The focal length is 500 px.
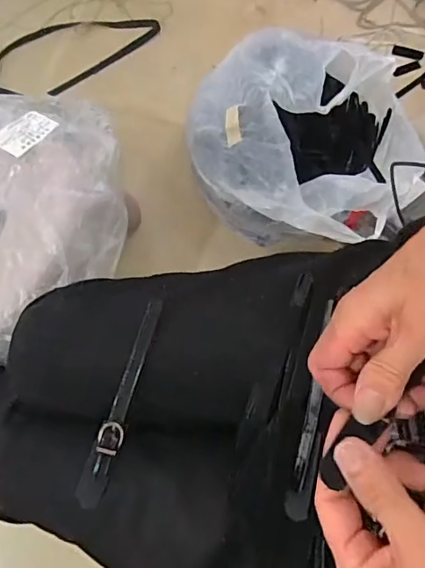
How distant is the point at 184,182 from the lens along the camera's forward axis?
2.765 feet

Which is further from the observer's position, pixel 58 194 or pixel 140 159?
pixel 140 159

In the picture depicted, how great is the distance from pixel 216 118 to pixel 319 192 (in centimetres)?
17.2

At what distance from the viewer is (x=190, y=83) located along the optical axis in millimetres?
887

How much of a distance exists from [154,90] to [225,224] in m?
0.300

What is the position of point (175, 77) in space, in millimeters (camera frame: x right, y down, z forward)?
(-69, -383, 882)

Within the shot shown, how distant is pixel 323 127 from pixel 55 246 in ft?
1.358

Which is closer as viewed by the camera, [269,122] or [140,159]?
[269,122]

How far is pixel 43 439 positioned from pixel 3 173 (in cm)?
36.8

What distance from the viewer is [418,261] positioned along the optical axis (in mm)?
259

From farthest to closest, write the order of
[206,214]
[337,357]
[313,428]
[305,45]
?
1. [206,214]
2. [305,45]
3. [313,428]
4. [337,357]

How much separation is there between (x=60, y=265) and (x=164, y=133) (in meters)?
0.368

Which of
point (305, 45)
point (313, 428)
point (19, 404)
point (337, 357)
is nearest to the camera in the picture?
point (337, 357)

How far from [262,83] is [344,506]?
0.489 meters

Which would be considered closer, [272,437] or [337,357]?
[337,357]

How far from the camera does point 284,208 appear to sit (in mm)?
614

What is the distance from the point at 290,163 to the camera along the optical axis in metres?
0.643

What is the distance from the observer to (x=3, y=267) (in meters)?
0.601

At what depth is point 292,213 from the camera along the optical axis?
62.1 cm

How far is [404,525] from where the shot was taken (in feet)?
0.749

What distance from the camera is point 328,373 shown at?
28.6 centimetres

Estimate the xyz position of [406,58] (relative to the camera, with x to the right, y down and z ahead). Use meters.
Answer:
(0.364, -0.423, 0.868)

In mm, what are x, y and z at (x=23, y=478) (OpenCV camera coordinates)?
(-142, 143, 406)
